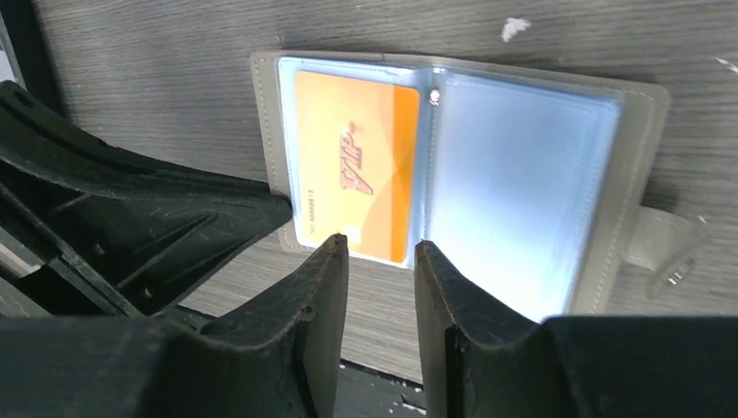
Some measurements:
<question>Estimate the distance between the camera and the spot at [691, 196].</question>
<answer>approx. 0.146 meters</answer>
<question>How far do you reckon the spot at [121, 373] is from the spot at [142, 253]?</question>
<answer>approx. 0.180 meters</answer>
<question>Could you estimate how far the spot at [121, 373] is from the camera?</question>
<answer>approx. 0.033 meters</answer>
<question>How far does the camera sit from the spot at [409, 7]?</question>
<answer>approx. 0.167 meters</answer>
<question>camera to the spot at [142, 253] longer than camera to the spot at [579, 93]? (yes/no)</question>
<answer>yes</answer>
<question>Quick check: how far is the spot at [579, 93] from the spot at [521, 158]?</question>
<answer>approx. 0.029 meters</answer>
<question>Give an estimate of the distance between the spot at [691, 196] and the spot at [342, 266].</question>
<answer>approx. 0.120 meters</answer>
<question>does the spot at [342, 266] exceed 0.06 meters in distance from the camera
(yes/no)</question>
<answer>yes</answer>
